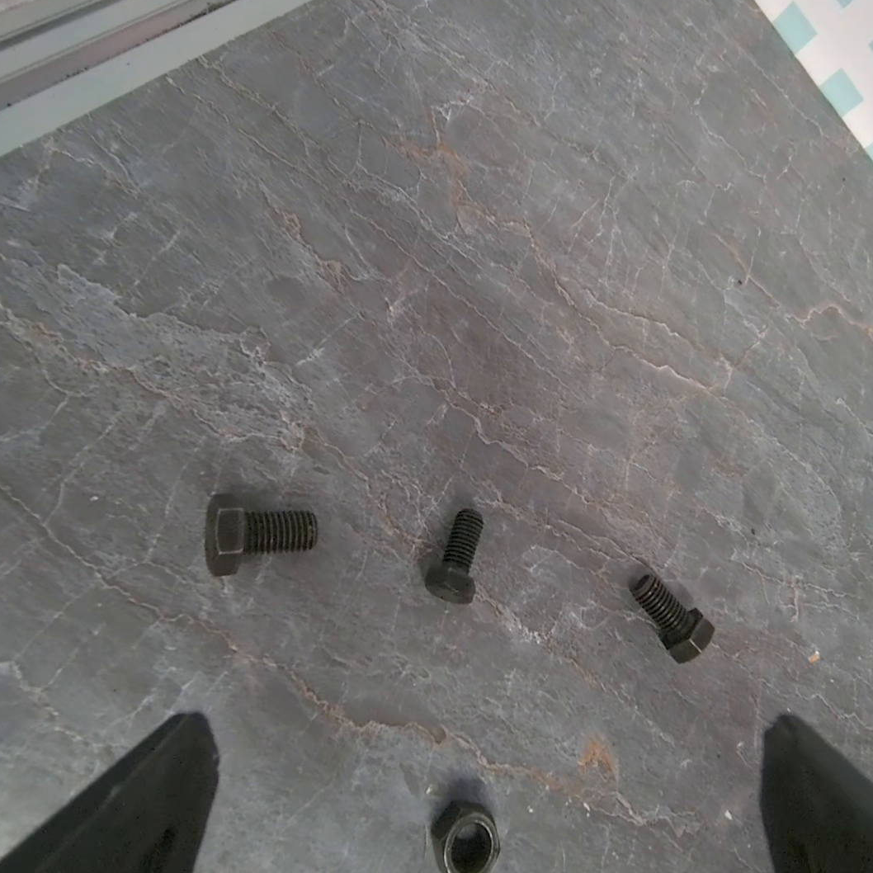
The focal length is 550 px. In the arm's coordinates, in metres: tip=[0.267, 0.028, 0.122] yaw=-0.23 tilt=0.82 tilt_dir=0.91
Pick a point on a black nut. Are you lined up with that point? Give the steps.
Black nut: pixel (464, 843)
Where the gripper would land if lowered straight down: (342, 671)
Offset right in the image ≈ 0.046 m
Offset up in the image ≈ -0.055 m
Image right, in the arm's axes = (cos(yaw), sin(yaw)) = (cos(-0.23), sin(-0.23)) = (0.974, -0.228)
Image up, in the arm's axes = (-sin(yaw), cos(yaw)) = (0.228, 0.974)
Move = offset right * image right + offset up * image up = 0.046 * (0.974, -0.228) + (-0.055) * (0.228, 0.974) = (0.032, -0.064) m
New position = tip + move = (0.267, 0.028) + (0.032, -0.064) = (0.299, -0.036) m
Distance to move = sqrt(0.032^2 + (-0.064)^2) = 0.072 m
Lined up (within 0.02 m)? 0.072 >= 0.02, so no
